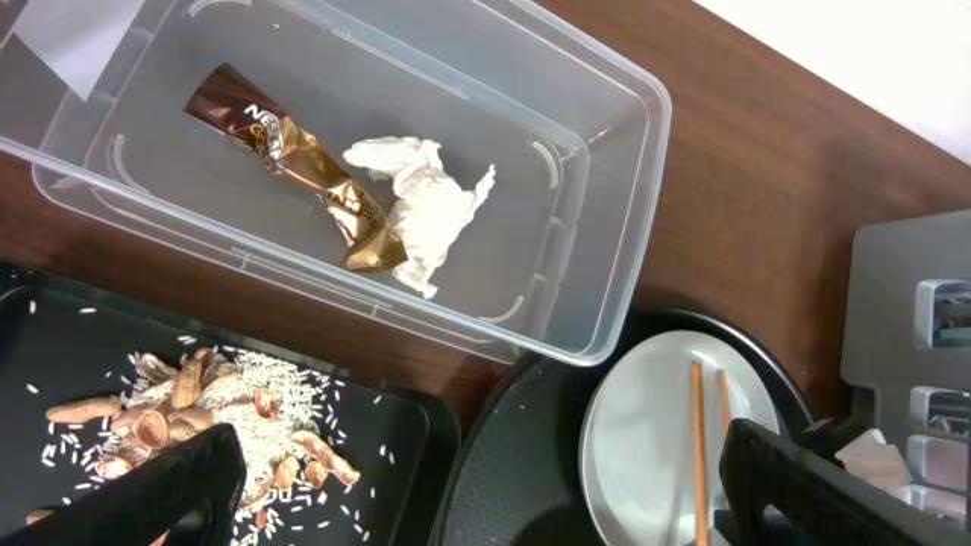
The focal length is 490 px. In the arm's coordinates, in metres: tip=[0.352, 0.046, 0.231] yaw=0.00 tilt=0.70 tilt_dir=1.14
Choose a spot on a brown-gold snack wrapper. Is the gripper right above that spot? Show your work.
Brown-gold snack wrapper: pixel (231, 105)
Spot straight below the gripper: (362, 385)
Gap right in the image ≈ -0.084 m
Gap up in the image ≈ 0.157 m
Image right, in the arm's axes = (cos(yaw), sin(yaw)) = (cos(0.00), sin(0.00)) = (1.000, 0.000)
Image up, in the arm's axes = (-sin(yaw), cos(yaw)) = (0.000, 1.000)
Move = gap right · image right + gap up · image up = -0.084 · (1.000, 0.000) + 0.157 · (0.000, 1.000) = (-0.084, 0.157) m
New position = tip + move = (0.352, 0.046) + (-0.084, 0.157) = (0.268, 0.203) m
Distance to move = √((-0.084)² + 0.157²) = 0.178 m
Lined up (within 0.02 m)? 0.178 ≥ 0.02, so no
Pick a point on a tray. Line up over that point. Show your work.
Tray: pixel (65, 346)
Spot straight below the gripper: (362, 385)
Gap right in the image ≈ -0.159 m
Gap up in the image ≈ 0.023 m
Image right, in the arm's axes = (cos(yaw), sin(yaw)) = (cos(0.00), sin(0.00)) = (1.000, 0.000)
Image up, in the arm's axes = (-sin(yaw), cos(yaw)) = (0.000, 1.000)
Move = gap right · image right + gap up · image up = -0.159 · (1.000, 0.000) + 0.023 · (0.000, 1.000) = (-0.159, 0.023) m
New position = tip + move = (0.352, 0.046) + (-0.159, 0.023) = (0.193, 0.069) m
Distance to move = √((-0.159)² + 0.023²) = 0.161 m
Lined up before the move (within 0.02 m)? 0.161 ≥ 0.02, so no
